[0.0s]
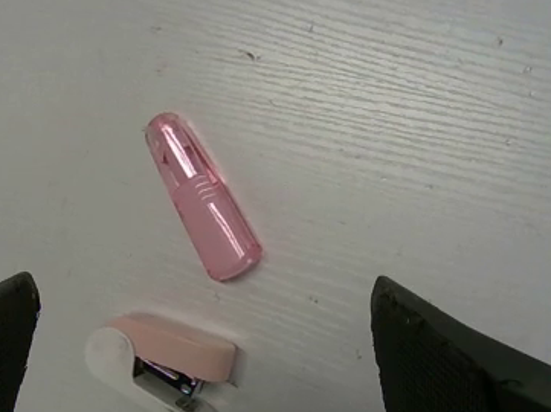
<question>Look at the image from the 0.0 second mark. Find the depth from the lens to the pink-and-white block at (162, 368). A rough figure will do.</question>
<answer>27 centimeters</answer>
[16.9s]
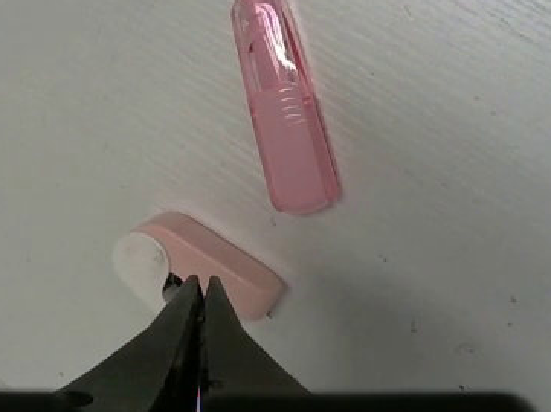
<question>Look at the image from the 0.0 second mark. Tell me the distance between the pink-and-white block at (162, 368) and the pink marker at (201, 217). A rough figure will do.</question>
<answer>7 centimeters</answer>
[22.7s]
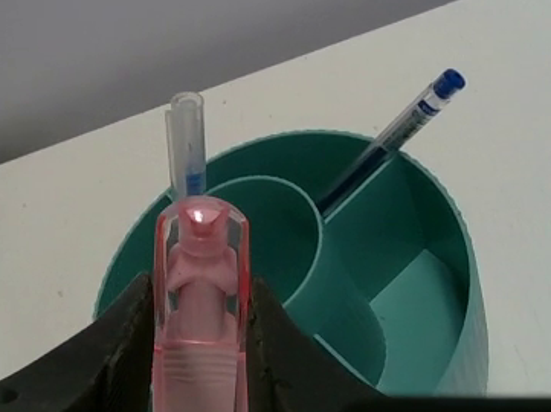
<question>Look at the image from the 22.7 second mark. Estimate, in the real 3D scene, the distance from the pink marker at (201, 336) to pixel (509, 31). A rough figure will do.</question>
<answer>32 centimeters</answer>
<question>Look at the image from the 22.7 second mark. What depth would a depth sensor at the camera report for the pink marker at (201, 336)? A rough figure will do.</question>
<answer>14 centimeters</answer>
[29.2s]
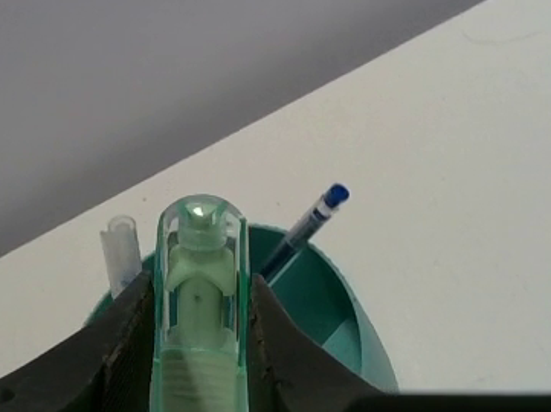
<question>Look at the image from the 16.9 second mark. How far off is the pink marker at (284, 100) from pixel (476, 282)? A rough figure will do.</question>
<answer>10 centimeters</answer>
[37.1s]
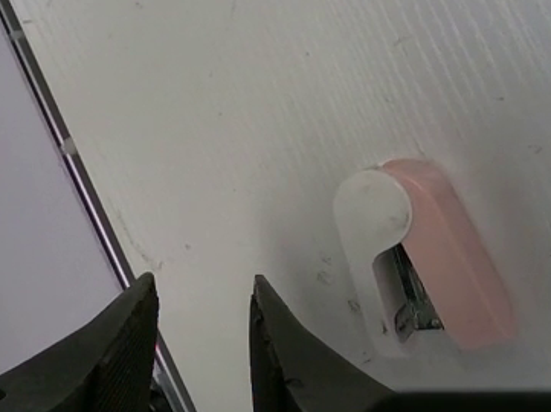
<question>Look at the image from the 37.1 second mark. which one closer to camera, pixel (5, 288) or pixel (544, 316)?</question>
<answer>pixel (544, 316)</answer>
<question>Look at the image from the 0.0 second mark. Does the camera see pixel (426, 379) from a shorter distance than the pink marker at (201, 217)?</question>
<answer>yes</answer>
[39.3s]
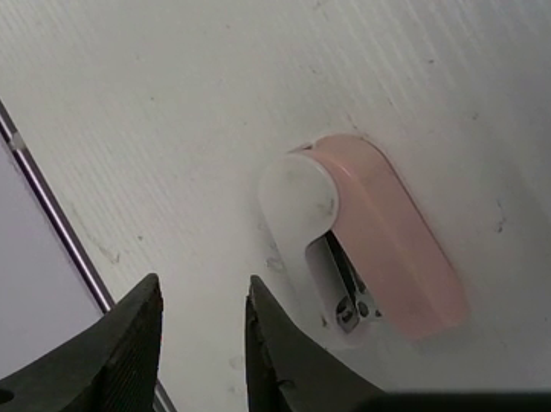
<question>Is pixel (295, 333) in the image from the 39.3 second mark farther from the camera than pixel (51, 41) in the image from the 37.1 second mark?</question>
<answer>no</answer>
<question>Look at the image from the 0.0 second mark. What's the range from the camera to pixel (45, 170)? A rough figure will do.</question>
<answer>31 centimeters</answer>
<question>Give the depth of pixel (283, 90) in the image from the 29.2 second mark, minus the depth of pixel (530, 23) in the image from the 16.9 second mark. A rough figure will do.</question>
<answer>31 centimeters</answer>
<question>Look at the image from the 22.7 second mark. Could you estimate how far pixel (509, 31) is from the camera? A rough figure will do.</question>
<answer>38 centimeters</answer>
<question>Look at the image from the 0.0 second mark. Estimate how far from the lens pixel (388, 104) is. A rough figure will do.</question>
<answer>27 centimeters</answer>
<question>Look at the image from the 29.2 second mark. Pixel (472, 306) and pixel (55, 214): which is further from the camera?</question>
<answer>pixel (55, 214)</answer>
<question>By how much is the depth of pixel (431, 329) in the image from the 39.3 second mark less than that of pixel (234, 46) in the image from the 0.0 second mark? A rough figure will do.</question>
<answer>12 centimeters</answer>
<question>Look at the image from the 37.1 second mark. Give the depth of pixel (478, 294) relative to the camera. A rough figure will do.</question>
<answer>18 centimeters</answer>
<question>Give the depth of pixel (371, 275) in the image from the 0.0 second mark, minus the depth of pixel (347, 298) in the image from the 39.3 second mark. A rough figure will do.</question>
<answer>8 centimeters</answer>
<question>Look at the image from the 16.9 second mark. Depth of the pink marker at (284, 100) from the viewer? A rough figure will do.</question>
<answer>22 centimeters</answer>
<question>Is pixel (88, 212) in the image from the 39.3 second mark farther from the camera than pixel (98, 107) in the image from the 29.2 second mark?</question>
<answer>no</answer>
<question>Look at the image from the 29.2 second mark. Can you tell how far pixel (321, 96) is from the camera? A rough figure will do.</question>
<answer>47 centimeters</answer>
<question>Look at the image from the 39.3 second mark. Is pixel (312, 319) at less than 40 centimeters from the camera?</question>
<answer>yes</answer>
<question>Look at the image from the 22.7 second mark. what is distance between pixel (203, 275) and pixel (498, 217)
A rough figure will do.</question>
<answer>22 centimeters</answer>
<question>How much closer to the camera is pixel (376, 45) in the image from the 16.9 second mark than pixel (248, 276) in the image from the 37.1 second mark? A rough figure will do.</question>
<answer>3 centimeters</answer>
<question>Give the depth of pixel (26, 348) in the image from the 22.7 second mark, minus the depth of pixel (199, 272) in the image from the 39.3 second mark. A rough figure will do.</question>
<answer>13 centimeters</answer>
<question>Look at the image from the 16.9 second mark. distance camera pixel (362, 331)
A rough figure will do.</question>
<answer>25 centimeters</answer>
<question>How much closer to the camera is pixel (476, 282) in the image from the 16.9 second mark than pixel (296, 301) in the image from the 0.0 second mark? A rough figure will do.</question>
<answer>4 centimeters</answer>
